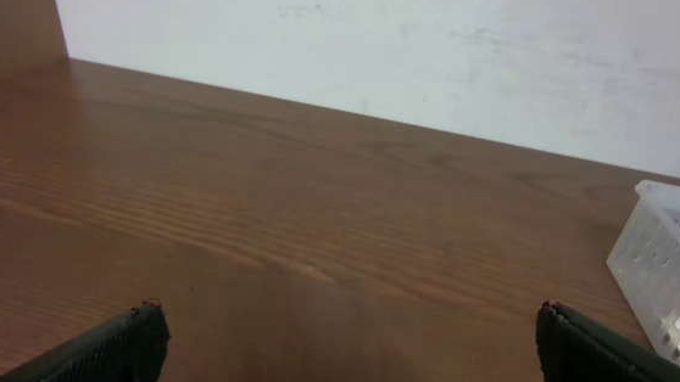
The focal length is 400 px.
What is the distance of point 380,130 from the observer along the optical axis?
0.57 metres

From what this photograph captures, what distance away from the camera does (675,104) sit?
20.25 inches

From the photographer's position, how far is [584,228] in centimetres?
43.5

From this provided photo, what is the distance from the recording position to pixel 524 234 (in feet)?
1.35

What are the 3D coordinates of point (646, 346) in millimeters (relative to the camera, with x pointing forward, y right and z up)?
(307, 243, -123)

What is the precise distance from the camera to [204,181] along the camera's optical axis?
41.5 cm

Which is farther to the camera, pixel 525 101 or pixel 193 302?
pixel 525 101

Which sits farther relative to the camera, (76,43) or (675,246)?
(76,43)

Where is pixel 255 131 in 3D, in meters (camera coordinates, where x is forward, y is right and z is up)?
(0.519, -0.110, 0.077)

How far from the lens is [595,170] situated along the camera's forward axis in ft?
1.84

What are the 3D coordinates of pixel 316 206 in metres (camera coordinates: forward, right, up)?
(0.405, -0.024, -0.015)

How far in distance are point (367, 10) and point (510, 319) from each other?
1.364ft

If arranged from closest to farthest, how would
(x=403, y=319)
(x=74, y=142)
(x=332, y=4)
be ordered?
(x=403, y=319)
(x=74, y=142)
(x=332, y=4)

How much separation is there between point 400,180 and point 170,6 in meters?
0.42

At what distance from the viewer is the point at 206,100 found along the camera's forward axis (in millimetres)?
582

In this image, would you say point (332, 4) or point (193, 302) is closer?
point (193, 302)

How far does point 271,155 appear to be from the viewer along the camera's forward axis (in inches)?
18.78

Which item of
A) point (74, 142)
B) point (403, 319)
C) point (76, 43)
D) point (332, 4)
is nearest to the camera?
point (403, 319)

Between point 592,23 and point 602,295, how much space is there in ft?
1.12

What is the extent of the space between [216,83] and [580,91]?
0.53m

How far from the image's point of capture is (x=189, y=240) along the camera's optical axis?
1.122 ft

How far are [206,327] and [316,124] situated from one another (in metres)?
0.35

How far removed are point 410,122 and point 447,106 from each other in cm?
6.0
